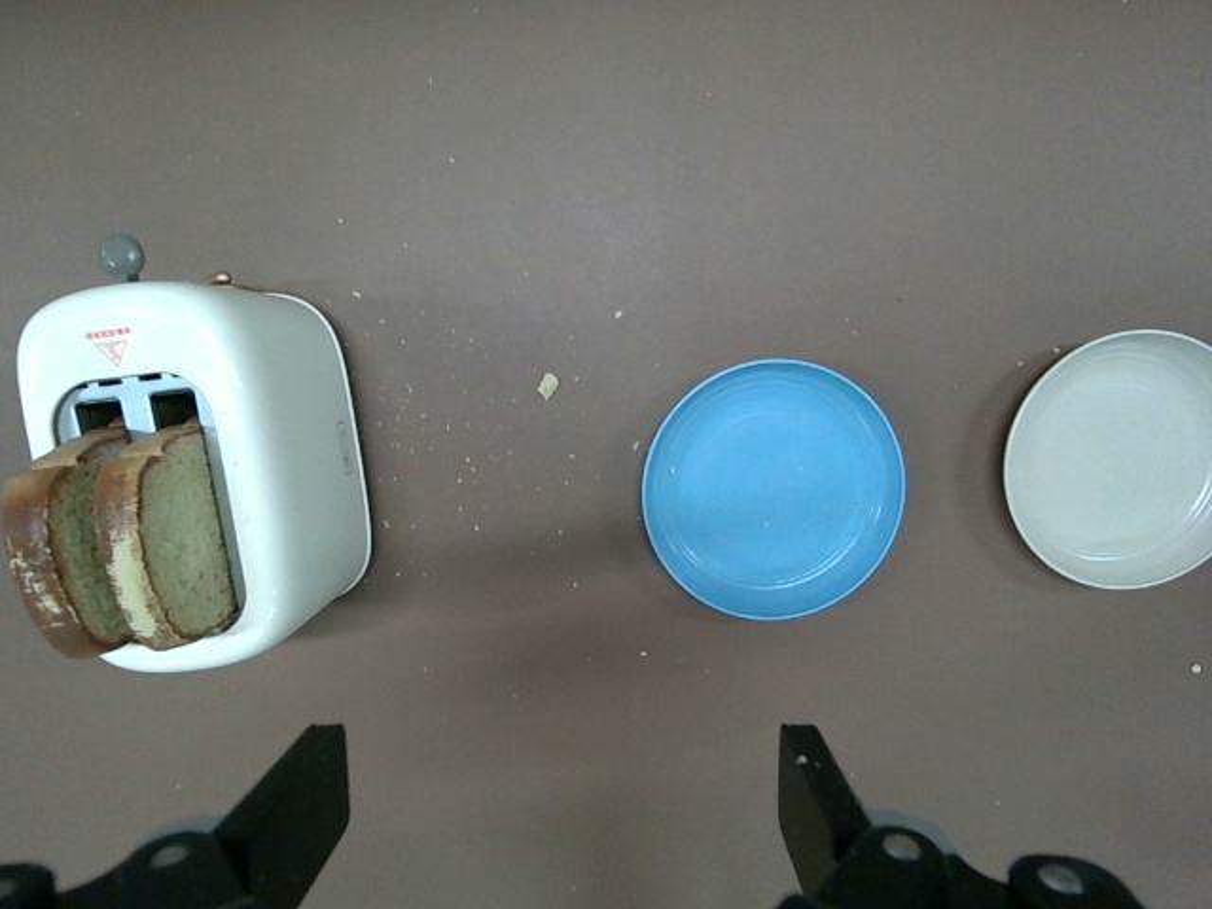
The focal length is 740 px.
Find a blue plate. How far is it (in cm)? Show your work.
Location: (771, 489)
Opposite edges: (679, 584), (868, 395)
Span in pixels = sqrt((868 - 679)^2 + (584 - 395)^2) = 267 px
True span ≈ 20.1 cm
Depth = focal length * true span / span in pixels = 740 * 20.1 / 267 = 55.7 cm
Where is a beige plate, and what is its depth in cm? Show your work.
Location: (1114, 463)
Opposite edges: (1106, 336), (1106, 589)
Span in pixels = 589 - 336 = 253 px
True span ≈ 19.6 cm
Depth = focal length * true span / span in pixels = 740 * 19.6 / 253 = 57.3 cm
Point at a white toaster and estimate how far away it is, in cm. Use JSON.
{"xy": [283, 455], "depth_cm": 43.0}
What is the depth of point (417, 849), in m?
0.611
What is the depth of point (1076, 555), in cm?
57.1
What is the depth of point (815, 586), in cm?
57.4
